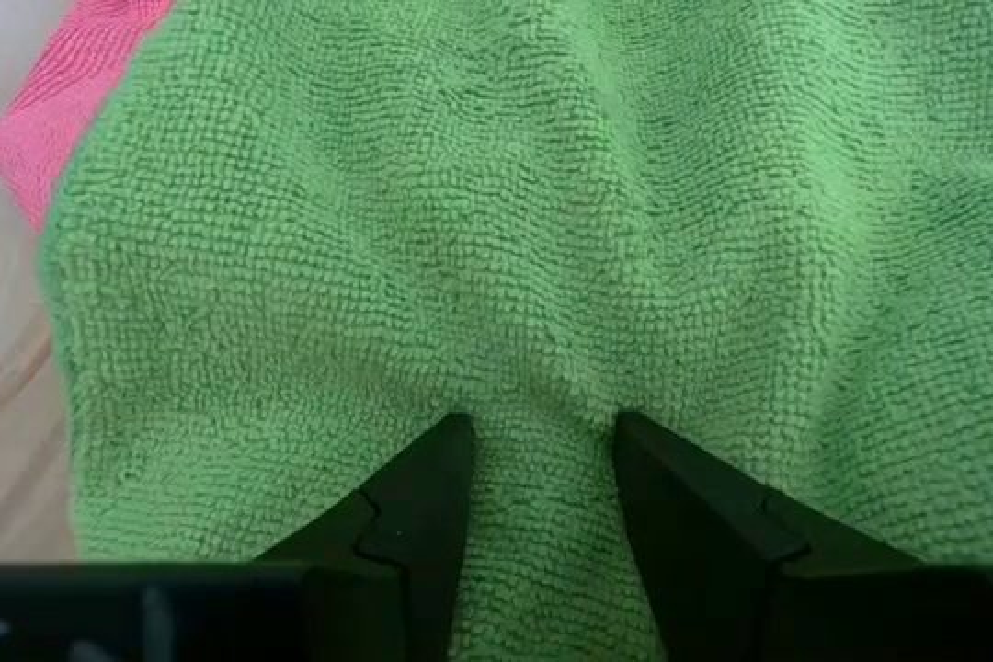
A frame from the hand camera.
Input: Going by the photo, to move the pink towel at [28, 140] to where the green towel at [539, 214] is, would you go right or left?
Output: right
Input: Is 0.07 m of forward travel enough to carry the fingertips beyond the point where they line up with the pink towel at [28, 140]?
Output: yes
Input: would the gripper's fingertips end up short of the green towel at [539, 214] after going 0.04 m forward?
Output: no
